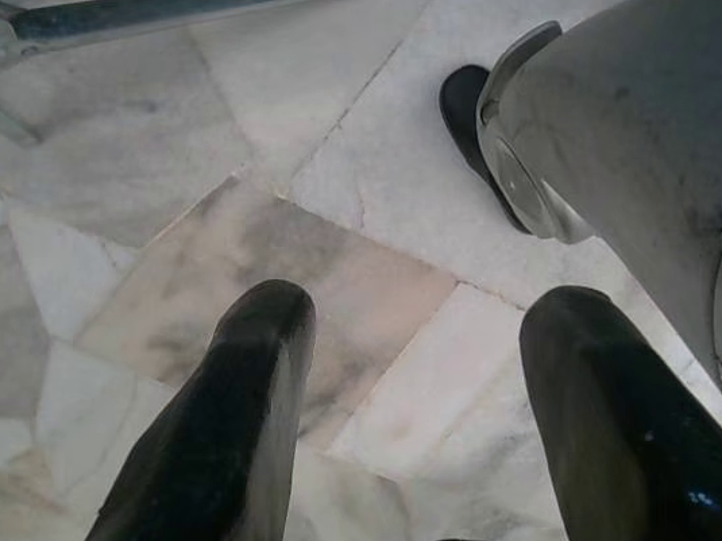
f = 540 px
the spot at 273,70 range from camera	22.4 in
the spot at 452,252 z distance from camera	23.9 in
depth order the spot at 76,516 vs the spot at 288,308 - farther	the spot at 76,516
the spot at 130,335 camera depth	26.4 in
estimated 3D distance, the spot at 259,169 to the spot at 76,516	23.2 in
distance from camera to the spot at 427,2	21.3 in
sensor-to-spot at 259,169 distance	23.6 in
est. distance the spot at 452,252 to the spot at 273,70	10.7 in
